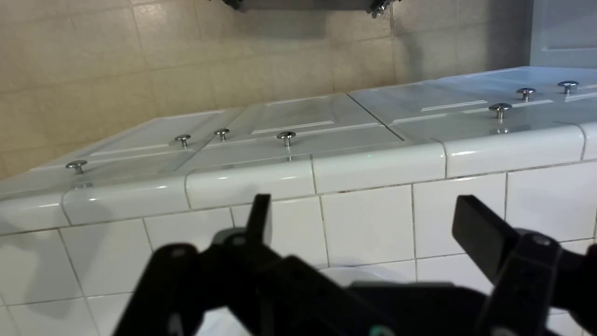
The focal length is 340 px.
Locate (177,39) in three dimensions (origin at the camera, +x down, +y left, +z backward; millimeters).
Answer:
(-428, 403, -1133)

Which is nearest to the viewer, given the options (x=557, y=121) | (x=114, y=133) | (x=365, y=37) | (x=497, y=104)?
(x=557, y=121)

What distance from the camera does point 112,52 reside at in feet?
3.784

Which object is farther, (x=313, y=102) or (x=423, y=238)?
(x=313, y=102)

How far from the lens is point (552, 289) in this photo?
0.284 ft

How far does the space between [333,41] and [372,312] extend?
1.142m

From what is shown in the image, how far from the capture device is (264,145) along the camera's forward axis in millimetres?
531

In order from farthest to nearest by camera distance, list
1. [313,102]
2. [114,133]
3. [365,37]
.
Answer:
[114,133]
[365,37]
[313,102]

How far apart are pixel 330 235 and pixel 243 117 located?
1.722ft

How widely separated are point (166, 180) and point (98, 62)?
3.218ft

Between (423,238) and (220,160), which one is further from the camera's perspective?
(220,160)

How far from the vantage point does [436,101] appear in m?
0.691

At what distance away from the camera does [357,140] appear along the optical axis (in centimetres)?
48.1

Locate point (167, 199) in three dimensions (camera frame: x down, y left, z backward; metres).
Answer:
(0.038, 0.161, -0.418)

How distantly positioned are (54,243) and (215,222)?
0.211 metres

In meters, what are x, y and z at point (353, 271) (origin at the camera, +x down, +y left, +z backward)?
(0.129, -0.068, -0.428)

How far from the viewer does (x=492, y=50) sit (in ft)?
3.661

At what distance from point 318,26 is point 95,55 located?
2.485 ft

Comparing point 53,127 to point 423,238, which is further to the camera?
point 53,127

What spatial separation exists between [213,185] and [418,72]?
0.950 meters

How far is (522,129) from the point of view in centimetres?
41.0

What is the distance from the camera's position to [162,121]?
1055 mm

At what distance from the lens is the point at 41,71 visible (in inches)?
46.42
